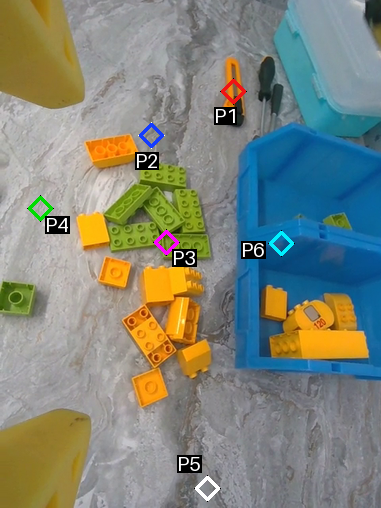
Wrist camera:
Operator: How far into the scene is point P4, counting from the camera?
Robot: 37.3 cm
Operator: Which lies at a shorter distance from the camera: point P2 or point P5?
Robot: point P5
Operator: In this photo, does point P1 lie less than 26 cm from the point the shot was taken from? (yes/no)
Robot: no
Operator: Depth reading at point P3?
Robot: 40.3 cm
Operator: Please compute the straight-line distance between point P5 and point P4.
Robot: 36.9 cm
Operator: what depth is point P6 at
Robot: 36.3 cm
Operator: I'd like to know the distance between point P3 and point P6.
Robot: 14.3 cm
